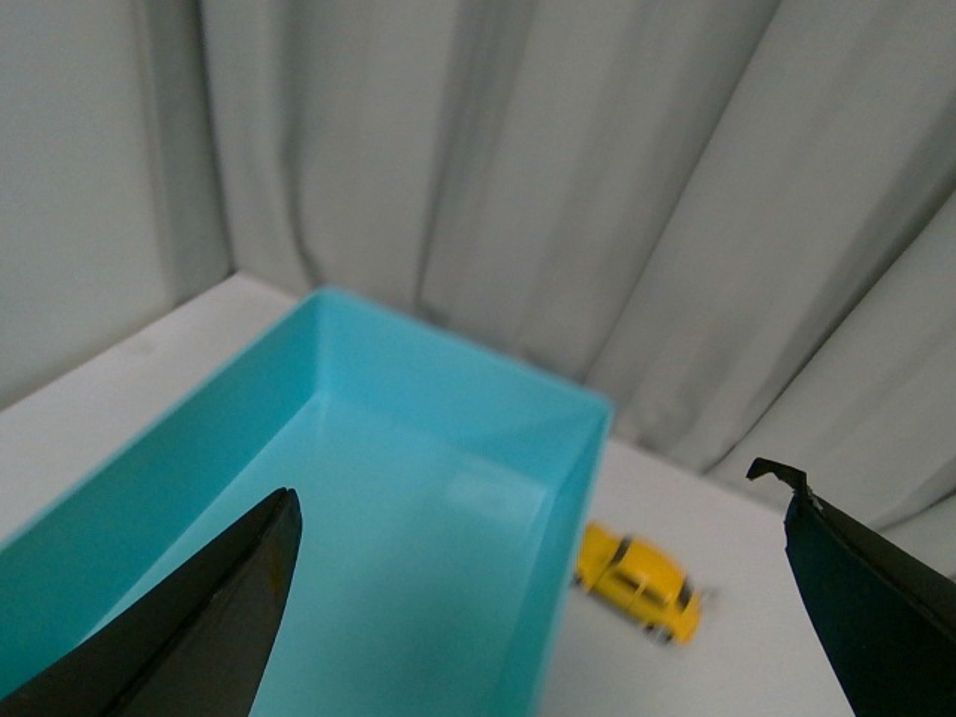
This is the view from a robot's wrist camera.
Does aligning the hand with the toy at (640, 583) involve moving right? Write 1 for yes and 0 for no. 1
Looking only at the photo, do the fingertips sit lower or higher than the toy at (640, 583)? higher
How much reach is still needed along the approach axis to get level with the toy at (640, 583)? 7.7 inches
